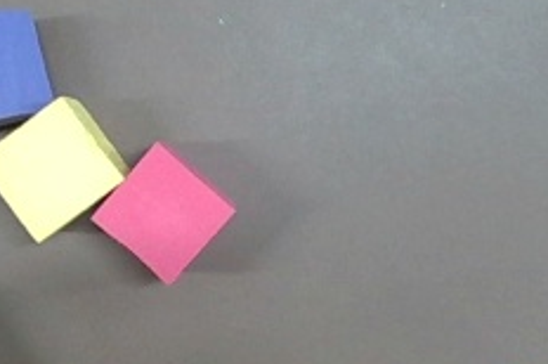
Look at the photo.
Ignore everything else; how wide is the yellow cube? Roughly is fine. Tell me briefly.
Probably around 66 mm.

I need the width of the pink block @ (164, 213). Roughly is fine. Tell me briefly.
Approximately 58 mm.

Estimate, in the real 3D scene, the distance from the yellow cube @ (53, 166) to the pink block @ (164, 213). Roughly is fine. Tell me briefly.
Around 68 mm.

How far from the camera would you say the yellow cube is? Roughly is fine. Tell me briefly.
Looks like 519 mm.

